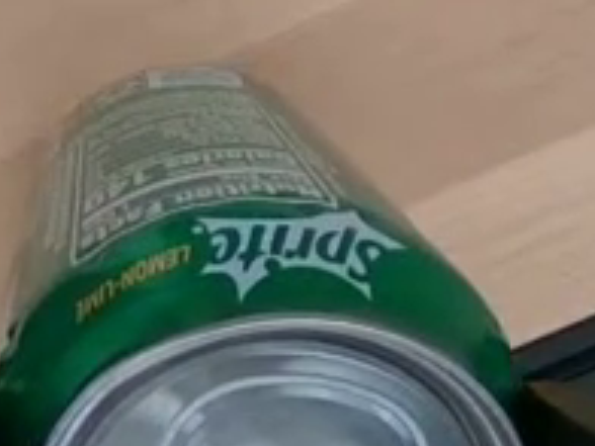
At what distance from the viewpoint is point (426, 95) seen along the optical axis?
21.8cm

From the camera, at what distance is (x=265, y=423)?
3.70 inches

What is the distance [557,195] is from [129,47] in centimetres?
10.1

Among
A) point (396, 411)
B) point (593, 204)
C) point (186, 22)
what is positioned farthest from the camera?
point (593, 204)

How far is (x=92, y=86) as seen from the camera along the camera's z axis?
0.669 ft

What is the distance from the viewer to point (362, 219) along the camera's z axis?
0.337ft

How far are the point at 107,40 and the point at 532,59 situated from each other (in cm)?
9.0

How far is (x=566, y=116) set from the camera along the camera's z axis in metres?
0.225

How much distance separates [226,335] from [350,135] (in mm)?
133

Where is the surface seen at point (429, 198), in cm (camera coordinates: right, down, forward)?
(2.8, -0.5, 22.6)

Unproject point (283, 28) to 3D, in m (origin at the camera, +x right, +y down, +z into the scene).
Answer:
(-0.004, -0.040, 0.208)

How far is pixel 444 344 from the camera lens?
0.096 m

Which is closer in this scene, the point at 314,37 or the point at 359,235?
the point at 359,235

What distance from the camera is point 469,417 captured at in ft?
0.318

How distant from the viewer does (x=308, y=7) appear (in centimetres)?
20.7

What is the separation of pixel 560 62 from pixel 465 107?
0.022 m

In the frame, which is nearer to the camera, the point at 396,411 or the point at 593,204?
the point at 396,411

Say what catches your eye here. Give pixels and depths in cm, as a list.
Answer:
- green Sprite can [223,262]: 9.5 cm
